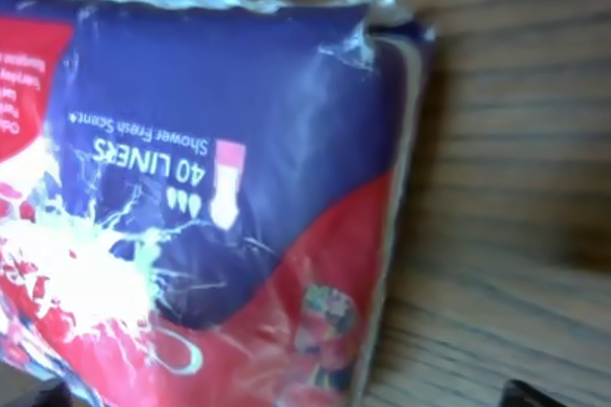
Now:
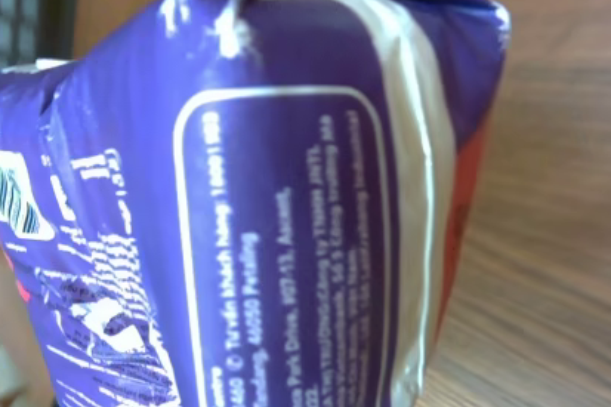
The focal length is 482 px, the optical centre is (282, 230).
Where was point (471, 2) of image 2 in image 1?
on the gripper
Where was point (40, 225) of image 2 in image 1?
moved
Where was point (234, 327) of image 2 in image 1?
moved
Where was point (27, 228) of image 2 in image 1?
moved
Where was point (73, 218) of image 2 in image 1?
moved
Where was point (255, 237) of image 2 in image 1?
moved
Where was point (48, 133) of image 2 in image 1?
moved
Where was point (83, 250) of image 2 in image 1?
moved
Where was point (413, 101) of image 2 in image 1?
moved
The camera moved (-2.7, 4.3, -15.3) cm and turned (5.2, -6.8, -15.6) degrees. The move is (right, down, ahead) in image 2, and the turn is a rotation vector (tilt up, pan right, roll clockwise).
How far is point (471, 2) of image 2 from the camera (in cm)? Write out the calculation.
In image 1: it moves with the camera, so can't triangulate
Depth ≈ 7.2 cm
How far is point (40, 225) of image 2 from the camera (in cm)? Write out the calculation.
In image 1: it moved, so can't triangulate
Depth ≈ 11.1 cm
